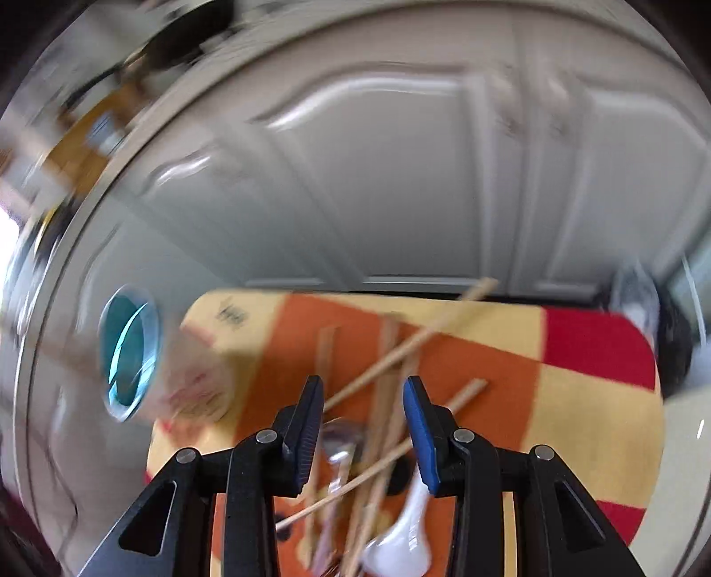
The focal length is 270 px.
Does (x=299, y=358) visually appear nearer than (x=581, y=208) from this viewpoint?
Yes

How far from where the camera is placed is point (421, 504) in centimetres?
16.5

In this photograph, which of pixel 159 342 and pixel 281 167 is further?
pixel 281 167

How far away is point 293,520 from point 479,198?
0.492 metres

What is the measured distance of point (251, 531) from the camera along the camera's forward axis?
0.041 meters

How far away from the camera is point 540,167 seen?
0.934 ft

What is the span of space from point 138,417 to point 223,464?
19.7 centimetres

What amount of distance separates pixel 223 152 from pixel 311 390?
46.6 centimetres

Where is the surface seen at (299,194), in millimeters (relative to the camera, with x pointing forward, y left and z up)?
(467, 108, 224)

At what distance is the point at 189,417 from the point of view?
8.83 inches

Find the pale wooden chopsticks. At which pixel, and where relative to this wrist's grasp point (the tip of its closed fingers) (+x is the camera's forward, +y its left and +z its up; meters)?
[391,377], offset (0.087, -0.026, -0.014)

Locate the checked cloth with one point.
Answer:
(591, 400)

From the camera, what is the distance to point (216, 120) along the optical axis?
307 millimetres

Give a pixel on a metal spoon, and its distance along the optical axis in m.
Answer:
[340,440], 0.196 m

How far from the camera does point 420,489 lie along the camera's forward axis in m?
0.170

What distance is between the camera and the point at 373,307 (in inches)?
9.92

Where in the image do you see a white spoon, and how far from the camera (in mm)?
[400, 537], 153 mm

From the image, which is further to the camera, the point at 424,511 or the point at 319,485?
the point at 319,485

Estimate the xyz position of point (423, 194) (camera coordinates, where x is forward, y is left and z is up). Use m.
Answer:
(0.410, -0.107, 0.198)

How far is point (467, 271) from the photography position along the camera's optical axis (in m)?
0.595

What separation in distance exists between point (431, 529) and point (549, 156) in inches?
17.64
